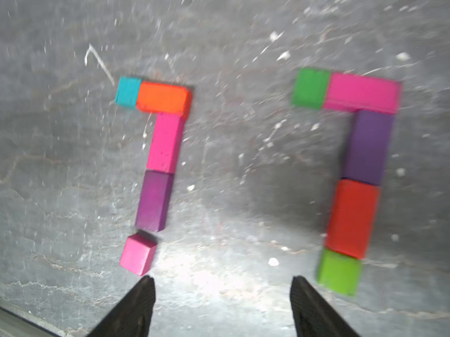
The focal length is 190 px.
Please compute the straight-line distance between the purple block at column 371, row 132 and the red block at column 354, row 208. Report lengths in centimeters. Answer: 6.5
Can I get the width of the magenta-pink rectangular block at column 354, row 93? Report lengths in centimeters. Answer: 2.9
The magenta-pink rectangular block at column 354, row 93 and the teal block at column 130, row 83: distance? Report lengths in centimeters. Answer: 23.6
If you measured the red block at column 354, row 208 with a tape, what would you get along its longest side? Report lengths in centimeters. Answer: 6.0
What's the biggest dimension of the purple block at column 371, row 132? Report lengths in centimeters. Answer: 6.0
